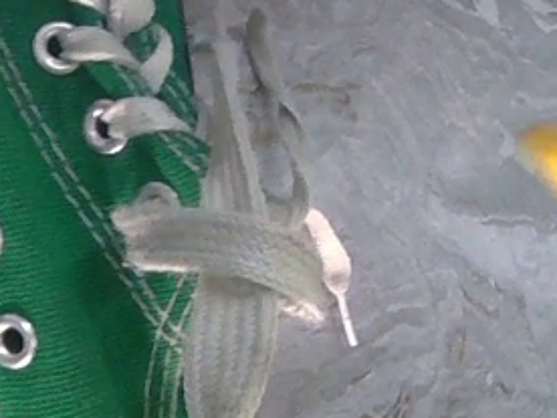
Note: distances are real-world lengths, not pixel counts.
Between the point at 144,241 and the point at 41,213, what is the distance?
0.035 metres

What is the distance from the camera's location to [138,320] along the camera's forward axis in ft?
0.454

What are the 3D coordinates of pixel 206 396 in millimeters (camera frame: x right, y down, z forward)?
(-9, 22, 95)

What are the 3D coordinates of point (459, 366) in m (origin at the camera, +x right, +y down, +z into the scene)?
(0.071, 0.062, 0.325)

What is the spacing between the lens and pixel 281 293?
0.104 m

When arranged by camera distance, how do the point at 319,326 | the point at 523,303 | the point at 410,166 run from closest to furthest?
the point at 319,326, the point at 410,166, the point at 523,303

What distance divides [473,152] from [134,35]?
23.8 centimetres

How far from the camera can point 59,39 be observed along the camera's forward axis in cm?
13.8

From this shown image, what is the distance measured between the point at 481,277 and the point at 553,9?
0.597 ft

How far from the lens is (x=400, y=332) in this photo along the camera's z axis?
0.294 meters

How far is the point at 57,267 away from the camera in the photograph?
0.424ft

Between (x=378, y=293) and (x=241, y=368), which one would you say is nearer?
(x=241, y=368)

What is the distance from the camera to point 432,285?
1.030 ft

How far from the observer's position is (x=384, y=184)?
0.294 m

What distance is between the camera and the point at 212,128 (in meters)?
0.134

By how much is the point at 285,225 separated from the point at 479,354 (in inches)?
9.91

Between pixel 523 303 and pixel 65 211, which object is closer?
pixel 65 211

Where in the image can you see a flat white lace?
(233, 350)

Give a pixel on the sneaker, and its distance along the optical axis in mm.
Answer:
(21, 128), 132 mm
